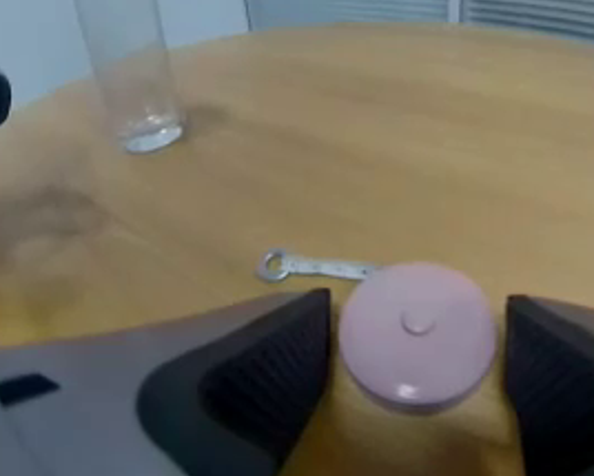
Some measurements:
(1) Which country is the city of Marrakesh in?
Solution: Morocco
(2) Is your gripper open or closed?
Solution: It's open.
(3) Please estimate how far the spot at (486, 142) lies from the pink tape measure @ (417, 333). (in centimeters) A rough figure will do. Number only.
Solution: 16
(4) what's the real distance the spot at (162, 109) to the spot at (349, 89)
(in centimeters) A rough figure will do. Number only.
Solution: 17
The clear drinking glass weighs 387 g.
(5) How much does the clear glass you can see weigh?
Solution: 387 g
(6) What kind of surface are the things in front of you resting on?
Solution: They are resting on a light brown, wood-look table.
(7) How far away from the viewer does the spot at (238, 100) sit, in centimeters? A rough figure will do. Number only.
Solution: 31
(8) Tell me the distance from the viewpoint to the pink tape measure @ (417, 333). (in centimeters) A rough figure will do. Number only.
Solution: 10
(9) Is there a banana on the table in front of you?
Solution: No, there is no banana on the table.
